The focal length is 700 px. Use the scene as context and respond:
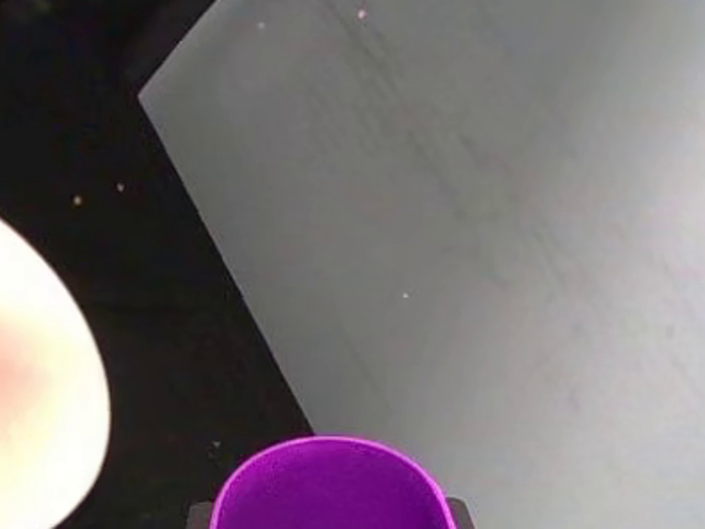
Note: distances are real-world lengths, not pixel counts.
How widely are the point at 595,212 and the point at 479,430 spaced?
0.844ft

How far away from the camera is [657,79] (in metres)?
0.734

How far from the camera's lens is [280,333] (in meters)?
0.868

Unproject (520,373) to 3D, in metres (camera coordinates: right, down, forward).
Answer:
(0.175, 0.115, 0.759)

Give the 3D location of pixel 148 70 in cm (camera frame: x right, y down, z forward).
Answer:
(-26.0, -24.8, 87.3)

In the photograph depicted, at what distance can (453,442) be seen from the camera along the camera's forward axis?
779 mm

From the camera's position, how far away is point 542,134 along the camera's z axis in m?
0.770

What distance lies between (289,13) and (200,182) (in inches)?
9.76

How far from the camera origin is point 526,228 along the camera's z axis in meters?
0.768

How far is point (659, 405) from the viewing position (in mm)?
708

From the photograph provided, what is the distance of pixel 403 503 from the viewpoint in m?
0.157

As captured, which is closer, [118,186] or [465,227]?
[118,186]

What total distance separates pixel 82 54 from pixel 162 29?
31.0 cm

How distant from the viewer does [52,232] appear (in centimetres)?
40.3

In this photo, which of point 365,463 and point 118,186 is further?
point 118,186

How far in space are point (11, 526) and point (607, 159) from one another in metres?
0.683

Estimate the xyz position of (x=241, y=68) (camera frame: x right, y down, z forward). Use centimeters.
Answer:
(-14.8, -25.9, 92.0)

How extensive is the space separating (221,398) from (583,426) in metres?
0.432

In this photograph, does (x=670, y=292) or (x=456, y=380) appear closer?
(x=670, y=292)

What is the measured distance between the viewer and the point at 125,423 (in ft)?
1.198

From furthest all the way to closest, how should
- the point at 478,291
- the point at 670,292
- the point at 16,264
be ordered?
the point at 478,291
the point at 670,292
the point at 16,264

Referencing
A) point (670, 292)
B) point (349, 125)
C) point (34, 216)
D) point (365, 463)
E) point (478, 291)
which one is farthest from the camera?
point (349, 125)

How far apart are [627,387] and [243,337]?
414 mm
